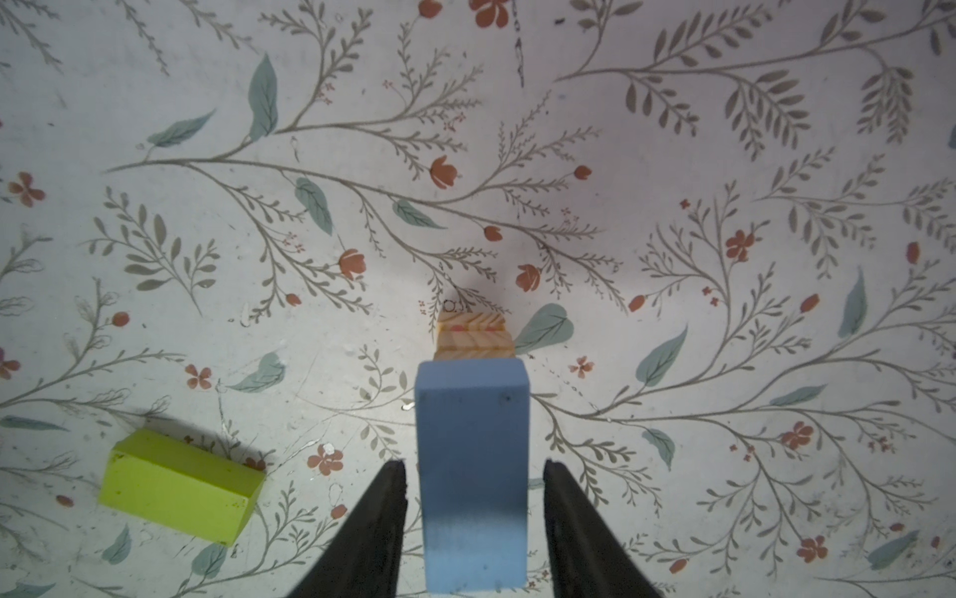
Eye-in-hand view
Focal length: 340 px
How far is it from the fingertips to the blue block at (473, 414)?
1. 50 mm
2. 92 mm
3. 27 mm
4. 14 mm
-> 3. 27 mm
